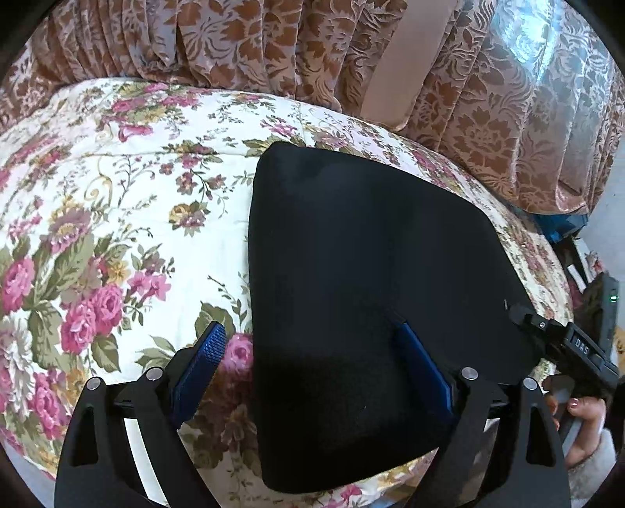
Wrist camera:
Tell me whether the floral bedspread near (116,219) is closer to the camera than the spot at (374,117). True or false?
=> True.
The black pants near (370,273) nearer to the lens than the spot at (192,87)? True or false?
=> True.
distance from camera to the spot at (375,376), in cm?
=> From the viewpoint of this photo, the spot at (375,376) is 10 cm away.
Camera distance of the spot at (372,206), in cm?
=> The depth of the spot at (372,206) is 16 cm.
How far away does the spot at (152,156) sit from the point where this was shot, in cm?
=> Seen from the camera, the spot at (152,156) lies at a depth of 20 cm.
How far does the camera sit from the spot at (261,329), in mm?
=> In this image, the depth of the spot at (261,329) is roughly 111 mm.
